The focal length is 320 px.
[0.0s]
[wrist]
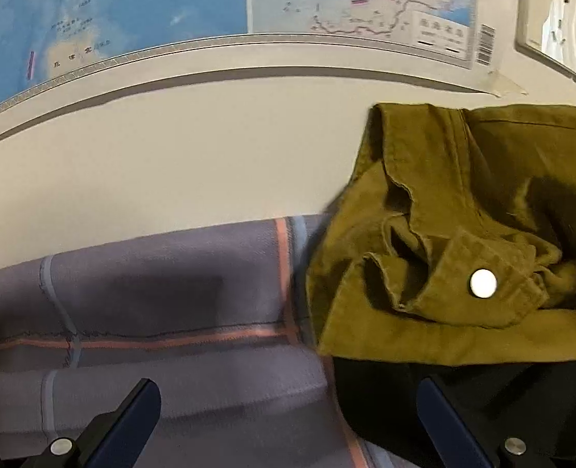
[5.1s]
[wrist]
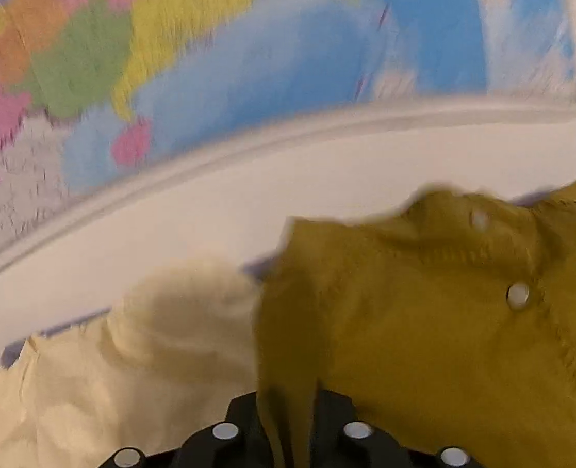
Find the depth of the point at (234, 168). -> 215 mm
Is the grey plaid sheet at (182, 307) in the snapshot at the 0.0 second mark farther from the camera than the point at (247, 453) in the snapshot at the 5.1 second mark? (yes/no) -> yes
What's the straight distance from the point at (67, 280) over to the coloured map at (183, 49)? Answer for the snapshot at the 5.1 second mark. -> 215 mm
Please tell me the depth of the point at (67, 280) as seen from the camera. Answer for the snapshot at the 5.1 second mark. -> 231 mm
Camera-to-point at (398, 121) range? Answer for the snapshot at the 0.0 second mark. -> 181 mm
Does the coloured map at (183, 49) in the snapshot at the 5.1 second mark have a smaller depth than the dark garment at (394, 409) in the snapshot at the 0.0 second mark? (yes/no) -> no
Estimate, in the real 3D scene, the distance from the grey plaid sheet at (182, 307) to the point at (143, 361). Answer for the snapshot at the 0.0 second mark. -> 48 mm
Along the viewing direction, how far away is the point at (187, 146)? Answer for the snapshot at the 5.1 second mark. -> 199 mm
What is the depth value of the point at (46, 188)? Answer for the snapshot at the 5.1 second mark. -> 186 mm
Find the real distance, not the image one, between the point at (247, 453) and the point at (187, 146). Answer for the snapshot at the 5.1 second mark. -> 185 mm
